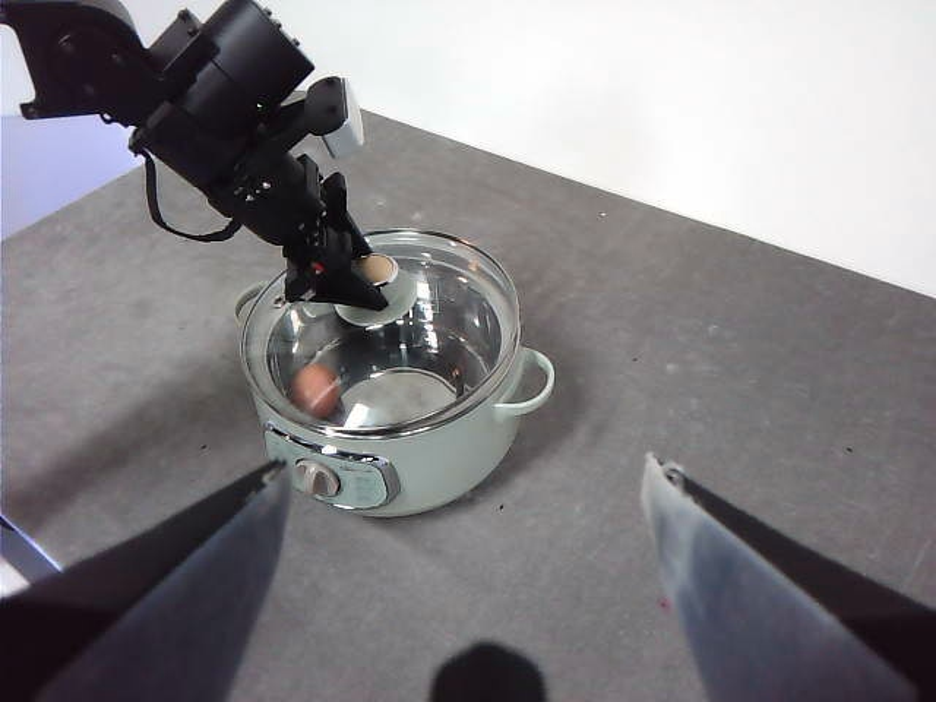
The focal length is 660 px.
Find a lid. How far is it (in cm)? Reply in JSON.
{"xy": [340, 372], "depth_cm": 63.9}
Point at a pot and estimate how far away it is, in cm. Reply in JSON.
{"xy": [430, 369], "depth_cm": 67.5}
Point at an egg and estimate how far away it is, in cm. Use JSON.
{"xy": [316, 388], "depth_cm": 58.8}
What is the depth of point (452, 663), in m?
0.512
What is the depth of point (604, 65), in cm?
84.8
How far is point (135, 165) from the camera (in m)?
0.994
